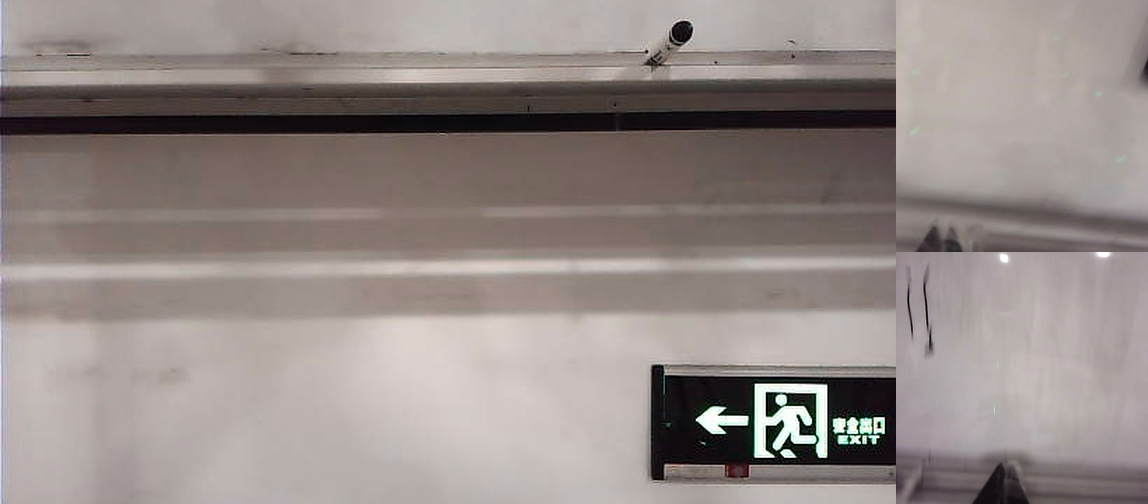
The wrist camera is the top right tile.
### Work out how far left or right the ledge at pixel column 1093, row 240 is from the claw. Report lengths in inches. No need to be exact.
right 6 in

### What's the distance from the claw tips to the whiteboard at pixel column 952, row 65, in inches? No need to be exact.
approx. 12 in

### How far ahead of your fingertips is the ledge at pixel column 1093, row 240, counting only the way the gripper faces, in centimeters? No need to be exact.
approx. 23 cm

